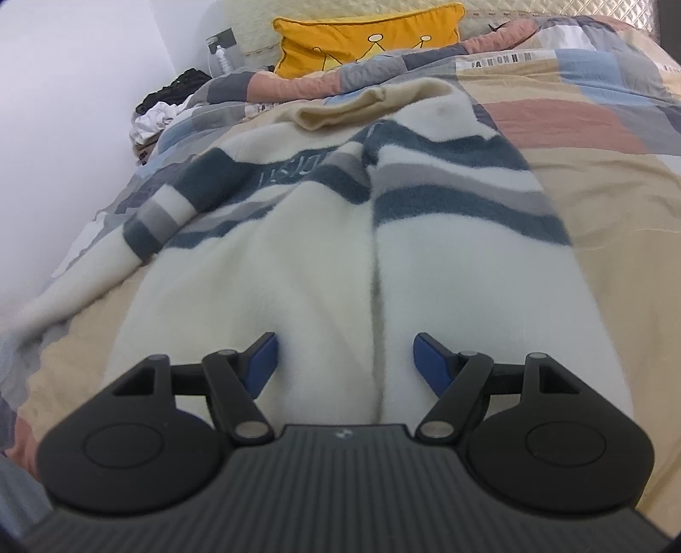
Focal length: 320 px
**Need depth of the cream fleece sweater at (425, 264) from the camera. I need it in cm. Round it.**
19

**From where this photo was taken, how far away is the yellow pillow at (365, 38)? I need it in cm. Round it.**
82

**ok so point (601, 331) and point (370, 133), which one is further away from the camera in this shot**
point (370, 133)

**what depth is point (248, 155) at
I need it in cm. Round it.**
43

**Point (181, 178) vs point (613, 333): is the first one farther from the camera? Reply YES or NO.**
YES

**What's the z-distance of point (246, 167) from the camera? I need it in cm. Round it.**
43

